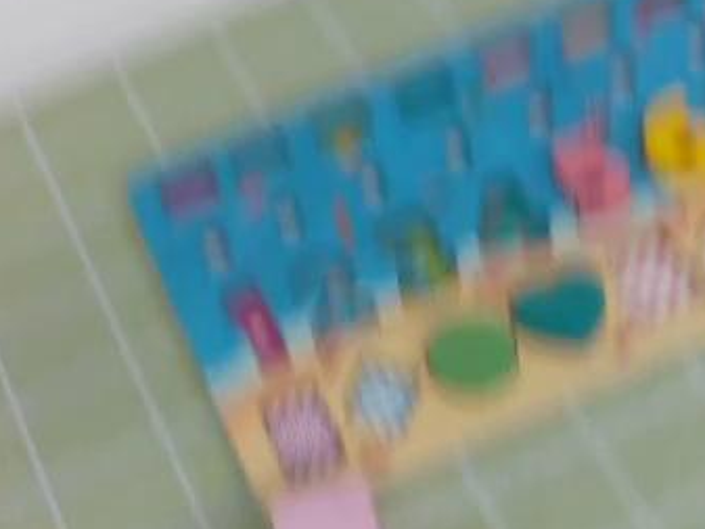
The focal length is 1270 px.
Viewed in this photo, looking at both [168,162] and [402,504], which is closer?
[402,504]

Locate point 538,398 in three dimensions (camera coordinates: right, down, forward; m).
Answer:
(0.073, 0.052, 0.491)

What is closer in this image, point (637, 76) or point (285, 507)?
point (285, 507)

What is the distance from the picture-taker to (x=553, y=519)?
0.461 meters

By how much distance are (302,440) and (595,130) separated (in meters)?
0.189

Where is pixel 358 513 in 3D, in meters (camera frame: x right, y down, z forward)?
(0.002, 0.087, 0.440)

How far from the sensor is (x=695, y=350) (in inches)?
18.91

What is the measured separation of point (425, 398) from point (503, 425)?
0.033 metres

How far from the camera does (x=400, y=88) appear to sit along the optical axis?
590 millimetres

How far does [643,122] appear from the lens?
1.815 feet

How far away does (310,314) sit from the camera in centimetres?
52.9

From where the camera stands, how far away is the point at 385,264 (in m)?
0.537

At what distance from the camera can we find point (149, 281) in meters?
0.557

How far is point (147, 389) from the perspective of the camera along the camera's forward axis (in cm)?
52.6

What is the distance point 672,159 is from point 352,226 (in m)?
0.139

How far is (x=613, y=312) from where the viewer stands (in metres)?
0.504

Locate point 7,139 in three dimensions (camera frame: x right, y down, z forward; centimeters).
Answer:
(-16.0, -5.8, 61.5)

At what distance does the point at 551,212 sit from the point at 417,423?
0.112 m

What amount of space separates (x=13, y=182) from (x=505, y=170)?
0.737 feet

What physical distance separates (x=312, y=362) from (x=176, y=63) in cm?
18.8
